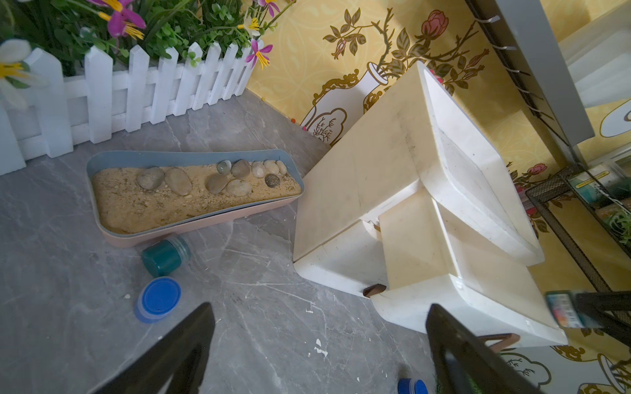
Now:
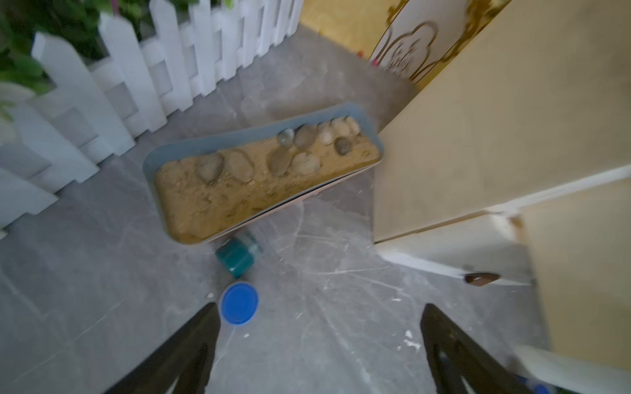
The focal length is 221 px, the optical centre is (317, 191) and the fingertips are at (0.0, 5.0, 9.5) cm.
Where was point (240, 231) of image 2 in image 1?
[171, 235]
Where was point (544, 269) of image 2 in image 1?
[387, 251]
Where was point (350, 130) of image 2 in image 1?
[279, 170]
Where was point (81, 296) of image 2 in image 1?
out of view
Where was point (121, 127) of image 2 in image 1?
[67, 132]
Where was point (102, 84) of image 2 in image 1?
[68, 93]
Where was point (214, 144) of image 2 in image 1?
[158, 161]
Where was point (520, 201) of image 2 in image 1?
[376, 211]
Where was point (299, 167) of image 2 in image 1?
[233, 190]
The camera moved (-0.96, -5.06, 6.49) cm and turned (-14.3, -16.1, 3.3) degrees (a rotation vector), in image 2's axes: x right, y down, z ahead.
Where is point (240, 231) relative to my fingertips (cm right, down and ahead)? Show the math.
Same point in image 1: (171, 235)
Lens distortion: small
With the camera's turn undone = (171, 235) rotated by (14.3, 16.1, -3.3) degrees = (251, 183)
Parallax in y = 183 − 231 = -48 px
Pixels from centre = 183 − 191 = -8 px
Depth = (focal length × move down − pixels from centre × move ahead) / parallax = (221 × (-5.06) − (-8) × 6.49) / (-48) = (-1118.26 − (-51.92)) / (-48) = -1066.34 / (-48) = 22.2 cm
Right of the camera ≈ -7.8 cm
Down from the camera ≈ 3.8 cm
From the fingertips = (right, down, depth) − fingertips = (-7.8, 3.8, 22.2) − (0.0, 5.0, 9.5) = (-7.8, -1.2, 12.7) cm
Is that point where the fingertips would close? no
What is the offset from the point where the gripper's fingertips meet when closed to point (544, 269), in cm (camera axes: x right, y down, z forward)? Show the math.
Same point in image 1: (387, 251)
Lens distortion: small
With the camera's turn undone = (387, 251) rotated by (14.3, 16.1, -3.3) degrees = (462, 192)
Parallax in x = 462 − 544 = -82 px
Pixels from centre = 462 − 317 = 145 px
Depth = (focal length × move right − pixels from centre × move ahead) / parallax = (221 × (-0.96) − 145 × 6.49) / (-82) = (-212.16 − 941.05) / (-82) = -1153.21 / (-82) = 14.1 cm
Right of the camera ≈ 14.6 cm
Down from the camera ≈ 4.7 cm
From the fingertips = (right, down, depth) − fingertips = (14.6, 4.7, 14.1) − (0.0, 5.0, 9.5) = (14.6, -0.3, 4.6) cm
Is that point where the fingertips would close? no
